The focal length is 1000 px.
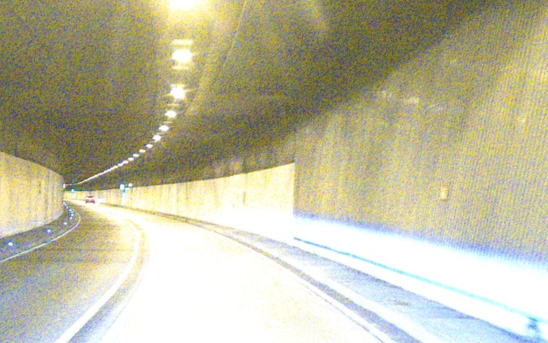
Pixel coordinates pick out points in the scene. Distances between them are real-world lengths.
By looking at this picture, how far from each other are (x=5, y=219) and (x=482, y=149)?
77.6ft

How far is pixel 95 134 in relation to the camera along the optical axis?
5641cm

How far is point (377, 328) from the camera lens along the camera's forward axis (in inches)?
481

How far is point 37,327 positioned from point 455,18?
7106 mm

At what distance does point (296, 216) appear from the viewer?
31854 millimetres

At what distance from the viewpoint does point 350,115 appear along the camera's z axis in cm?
2336

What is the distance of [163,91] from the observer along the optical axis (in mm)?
32832

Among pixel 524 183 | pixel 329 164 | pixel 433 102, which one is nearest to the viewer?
pixel 524 183

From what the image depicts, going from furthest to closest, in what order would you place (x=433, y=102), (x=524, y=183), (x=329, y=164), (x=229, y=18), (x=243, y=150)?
1. (x=243, y=150)
2. (x=329, y=164)
3. (x=229, y=18)
4. (x=433, y=102)
5. (x=524, y=183)

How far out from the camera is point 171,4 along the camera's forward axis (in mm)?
17167

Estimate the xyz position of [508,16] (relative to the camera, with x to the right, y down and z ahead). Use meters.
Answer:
(2.76, -1.74, 11.85)

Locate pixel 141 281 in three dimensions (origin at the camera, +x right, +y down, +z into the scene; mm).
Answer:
(-2551, 2003, 18989)

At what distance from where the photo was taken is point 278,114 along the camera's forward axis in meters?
37.6

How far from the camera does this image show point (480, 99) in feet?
42.6

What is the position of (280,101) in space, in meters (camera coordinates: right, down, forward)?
(0.23, -2.40, 36.05)

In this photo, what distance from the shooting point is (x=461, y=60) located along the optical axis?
554 inches

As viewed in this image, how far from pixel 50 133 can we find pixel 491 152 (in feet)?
131

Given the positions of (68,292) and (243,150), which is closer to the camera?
(68,292)

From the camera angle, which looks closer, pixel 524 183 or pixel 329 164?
pixel 524 183

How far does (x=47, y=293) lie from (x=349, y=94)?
32.0 feet

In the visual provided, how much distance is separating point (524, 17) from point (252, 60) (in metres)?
13.8

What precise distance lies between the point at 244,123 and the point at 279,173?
10.5 meters

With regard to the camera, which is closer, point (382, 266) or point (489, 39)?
point (489, 39)
